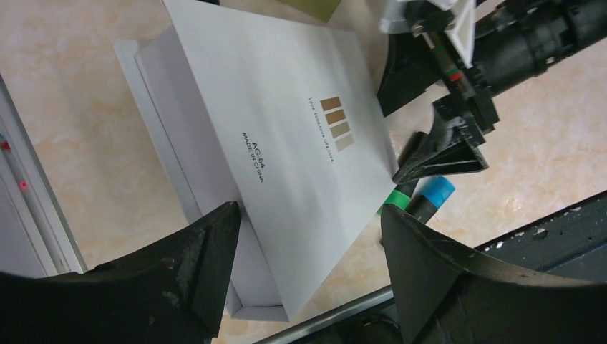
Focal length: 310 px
**Does the small blue cap at x=439, y=189 need moving right or left to be centred horizontally in the frame?**
left

**The small blue cap at x=439, y=189 is fixed in place; which horizontal direction should the white box at x=249, y=82 be shifted to reach it?**
right

**The white box at x=249, y=82 doesn't move, so does the small blue cap at x=439, y=189 have to travel farther from the camera or closer to the camera to get to it?**
closer

